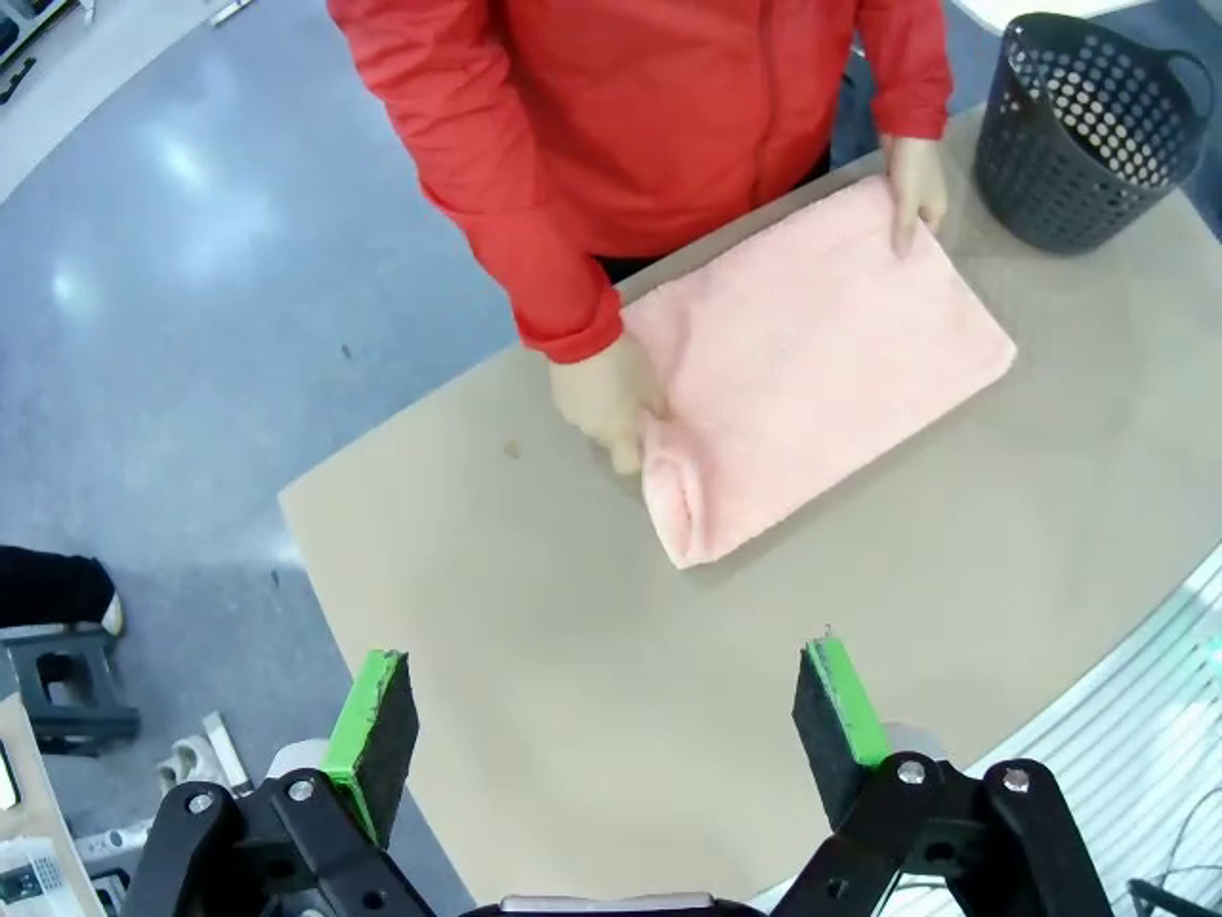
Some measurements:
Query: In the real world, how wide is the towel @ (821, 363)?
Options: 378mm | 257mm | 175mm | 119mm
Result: 257mm
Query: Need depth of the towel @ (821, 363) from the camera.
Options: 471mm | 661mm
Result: 661mm
